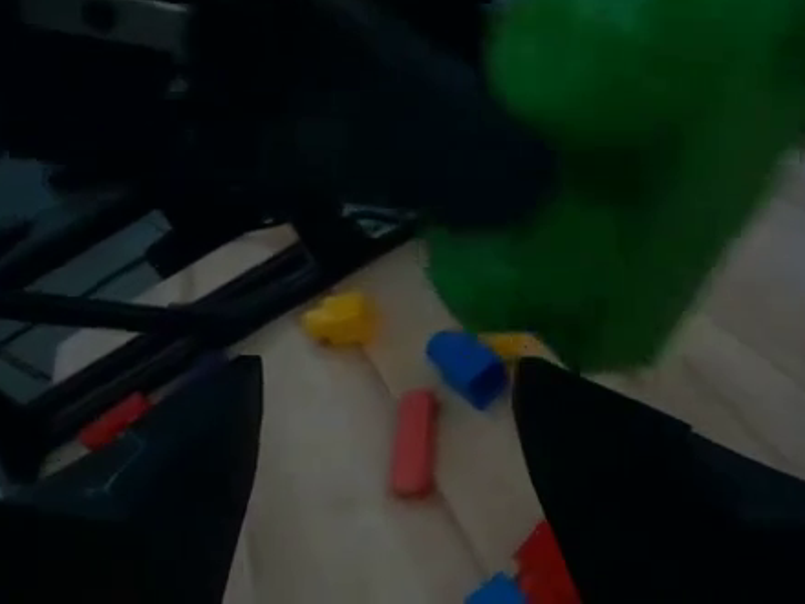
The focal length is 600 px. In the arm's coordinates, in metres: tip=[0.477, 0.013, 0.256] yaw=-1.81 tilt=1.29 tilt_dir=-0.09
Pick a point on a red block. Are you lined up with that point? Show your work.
Red block: at (414, 447)
Going straight down, the gripper lands: below the image
Gap right in the image ≈ -0.076 m
Gap up in the image ≈ 0.165 m
Image right, in the arm's axes = (cos(yaw), sin(yaw)) = (cos(-1.81), sin(-1.81)) = (-0.237, -0.972)
Image up, in the arm's axes = (-sin(yaw), cos(yaw)) = (0.972, -0.237)
Move = gap right · image right + gap up · image up = -0.076 · (-0.237, -0.972) + 0.165 · (0.972, -0.237) = (0.178, 0.035) m
New position = tip + move = (0.477, 0.013) + (0.178, 0.035) = (0.655, 0.048) m
Length of the move = √(0.178² + 0.035²) = 0.181 m
Lined up (within 0.02 m)? 0.181 ≥ 0.02, so no
